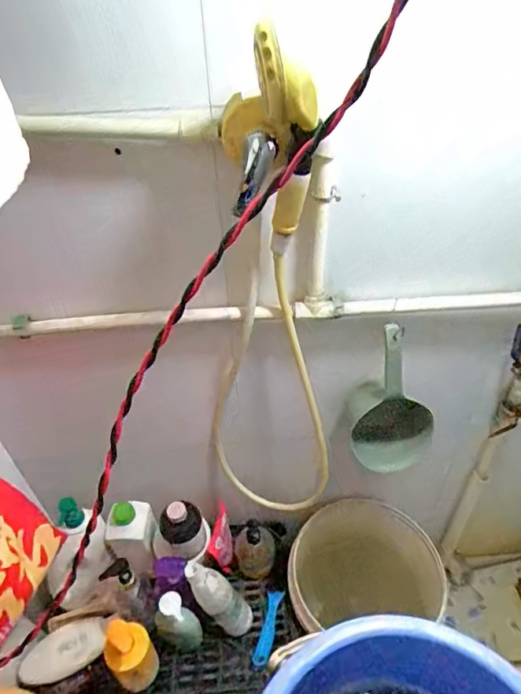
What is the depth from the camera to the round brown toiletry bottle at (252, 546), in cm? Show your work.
Edge pixels: (255, 520), (255, 580)
Physical size across the view ≈ 12.6 cm
Size in the image = 580 - 520 = 60 px
Focal length ≈ 450 px
Depth = focal length * physical size / size in the image = 450 * 12.6 / 60 = 94.5 cm
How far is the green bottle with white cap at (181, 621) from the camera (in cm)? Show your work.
Edge pixels: (160, 597), (199, 646)
Physical size across the view ≈ 11.9 cm
Size in the image = sqrt((199 - 160)^2 + (646 - 597)^2) = 63 px
Depth = focal length * physical size / size in the image = 450 * 11.9 / 63 = 85.0 cm
